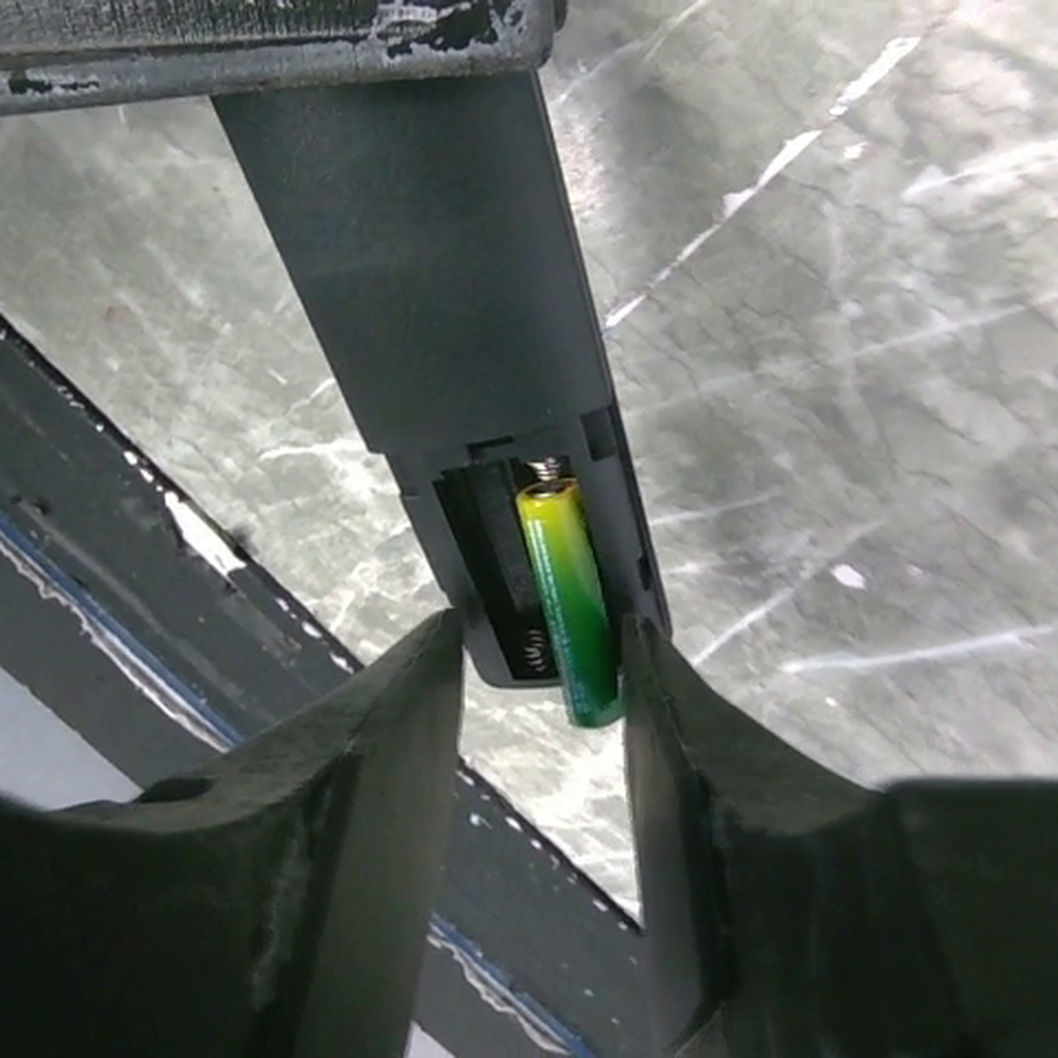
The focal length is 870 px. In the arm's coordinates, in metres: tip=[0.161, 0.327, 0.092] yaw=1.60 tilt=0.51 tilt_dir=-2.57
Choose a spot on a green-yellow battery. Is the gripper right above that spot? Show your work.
Green-yellow battery: pixel (549, 508)
Spot straight below the gripper: (547, 615)
Error right in the picture ≈ 0.004 m
Error up in the picture ≈ 0.026 m
Picture right, in the arm's axes = (cos(yaw), sin(yaw)) = (cos(1.60), sin(1.60)) = (-0.029, 1.000)
Picture up, in the arm's axes = (-sin(yaw), cos(yaw)) = (-1.000, -0.029)
Move = error right * picture right + error up * picture up = 0.004 * (-0.029, 1.000) + 0.026 * (-1.000, -0.029) = (-0.026, 0.003) m
Goal = tip + move = (0.161, 0.327) + (-0.026, 0.003) = (0.135, 0.330) m
Length of the move = sqrt((-0.026)^2 + 0.003^2) = 0.026 m
Lined up (within 0.02 m)? 0.026 >= 0.02, so no
